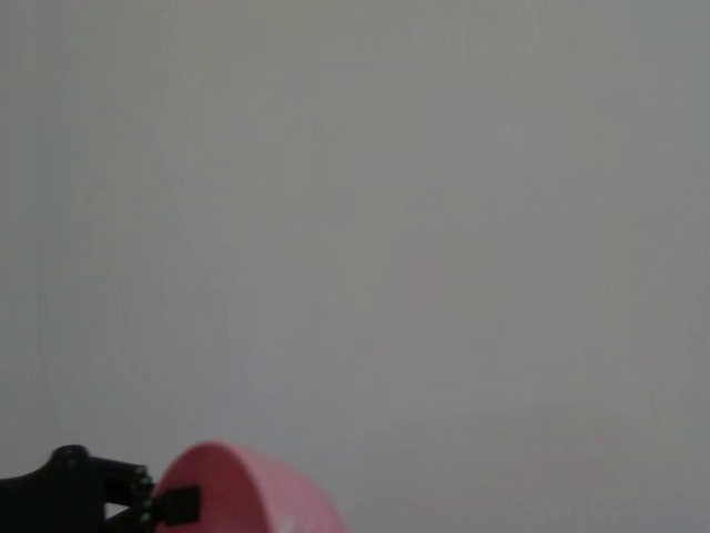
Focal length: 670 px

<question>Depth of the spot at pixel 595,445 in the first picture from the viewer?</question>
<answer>44.1 centimetres</answer>
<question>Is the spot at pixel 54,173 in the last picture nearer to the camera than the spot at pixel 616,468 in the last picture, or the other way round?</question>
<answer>the spot at pixel 616,468 in the last picture</answer>
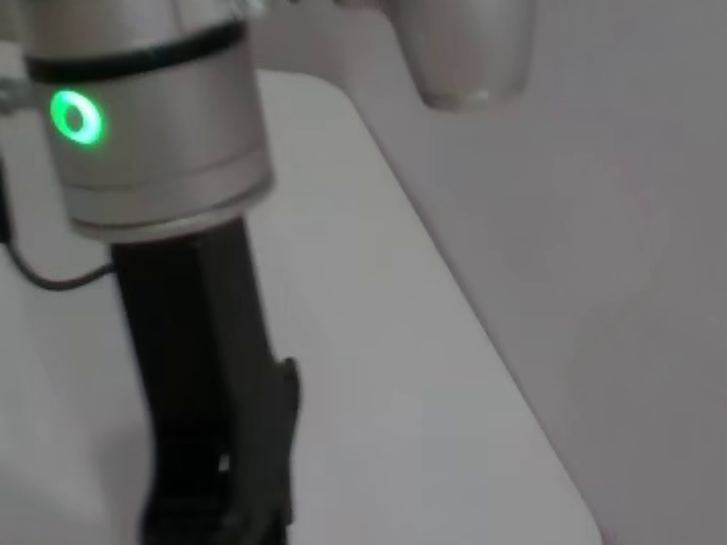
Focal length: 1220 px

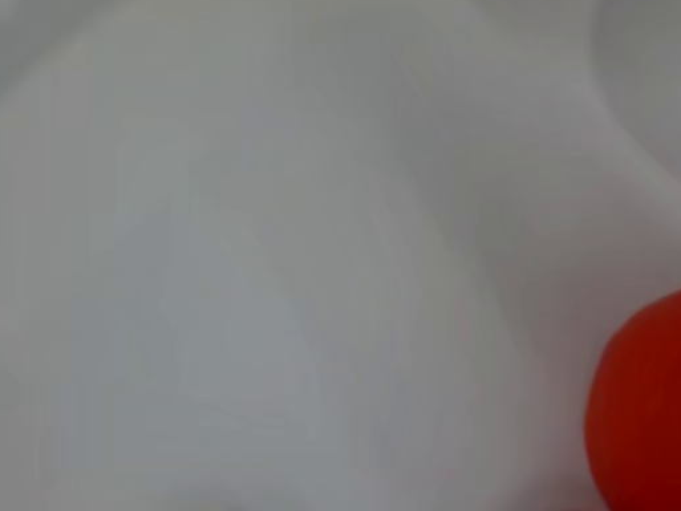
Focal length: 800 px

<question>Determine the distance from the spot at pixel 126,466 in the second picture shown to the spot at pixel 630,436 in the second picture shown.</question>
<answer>23.6 centimetres</answer>
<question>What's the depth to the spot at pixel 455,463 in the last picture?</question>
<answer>23.7 centimetres</answer>
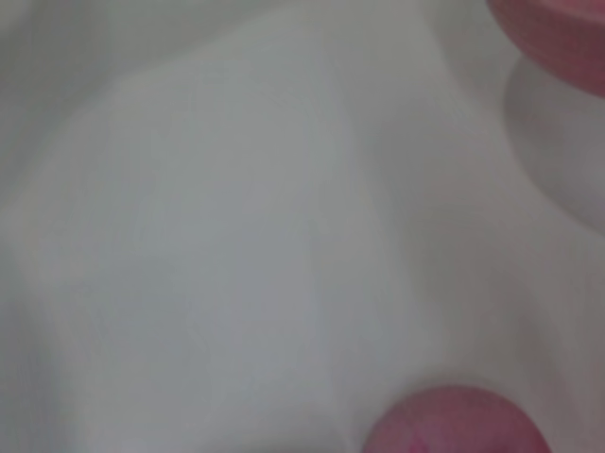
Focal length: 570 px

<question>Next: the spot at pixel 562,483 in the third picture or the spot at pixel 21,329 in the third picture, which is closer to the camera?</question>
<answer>the spot at pixel 562,483 in the third picture</answer>
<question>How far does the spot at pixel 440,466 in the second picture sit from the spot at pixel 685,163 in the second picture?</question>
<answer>18.5 centimetres</answer>
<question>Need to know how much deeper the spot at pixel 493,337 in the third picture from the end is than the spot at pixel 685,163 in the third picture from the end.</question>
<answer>13.7 centimetres</answer>
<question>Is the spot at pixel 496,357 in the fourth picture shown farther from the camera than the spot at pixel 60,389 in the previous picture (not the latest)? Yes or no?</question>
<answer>no</answer>
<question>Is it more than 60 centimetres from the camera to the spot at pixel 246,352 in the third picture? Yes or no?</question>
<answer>no</answer>
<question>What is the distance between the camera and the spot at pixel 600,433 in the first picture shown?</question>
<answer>44.0 centimetres</answer>
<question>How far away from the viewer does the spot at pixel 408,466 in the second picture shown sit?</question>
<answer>59.1 centimetres</answer>
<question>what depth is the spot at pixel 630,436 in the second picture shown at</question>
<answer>58.9 centimetres</answer>
